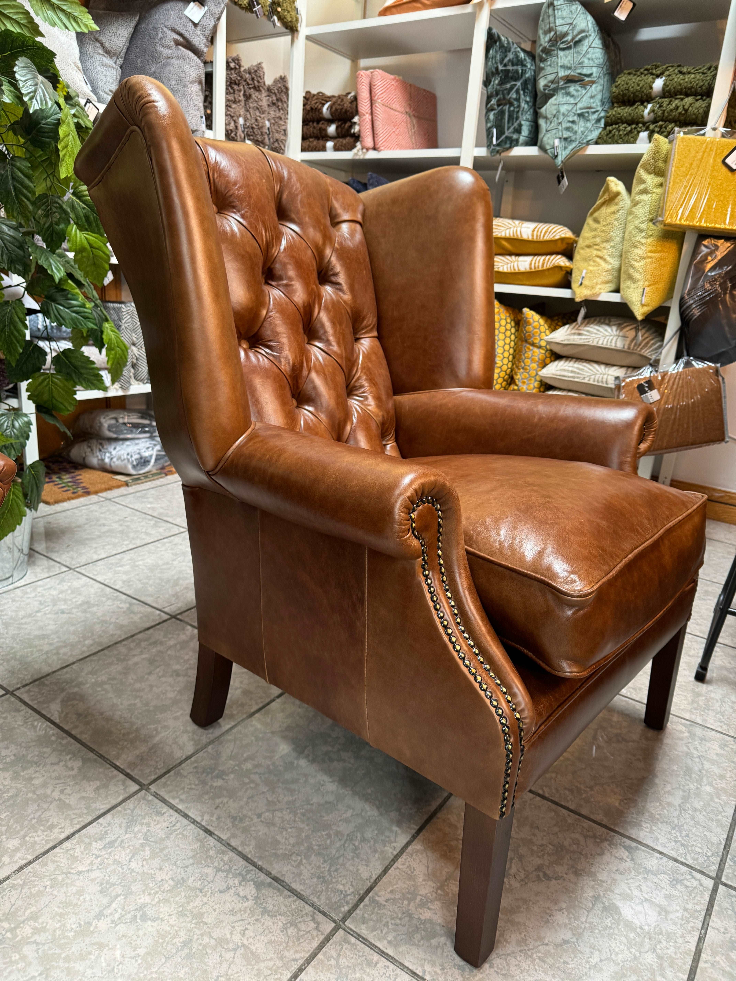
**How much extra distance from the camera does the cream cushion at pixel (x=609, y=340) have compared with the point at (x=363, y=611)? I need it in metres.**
1.34

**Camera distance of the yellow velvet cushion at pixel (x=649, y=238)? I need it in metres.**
2.66

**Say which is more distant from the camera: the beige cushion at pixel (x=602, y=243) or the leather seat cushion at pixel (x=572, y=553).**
beige cushion

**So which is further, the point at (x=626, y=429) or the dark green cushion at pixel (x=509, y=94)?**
dark green cushion at pixel (x=509, y=94)

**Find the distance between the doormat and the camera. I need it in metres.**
2.99

